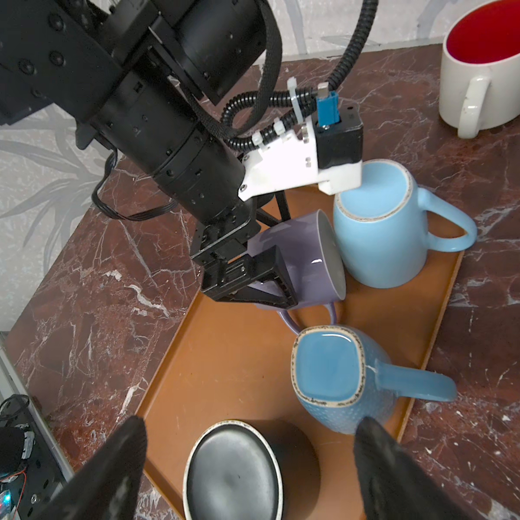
If this photo were flipped top-to-bottom, would the lilac ceramic mug at 304,239 be to the right or left of the white ceramic mug at 497,42?
Answer: left
Camera's view: is leftward or rightward the way to push the lilac ceramic mug at 304,239 so it ends up touching the white ceramic mug at 497,42?
Answer: rightward
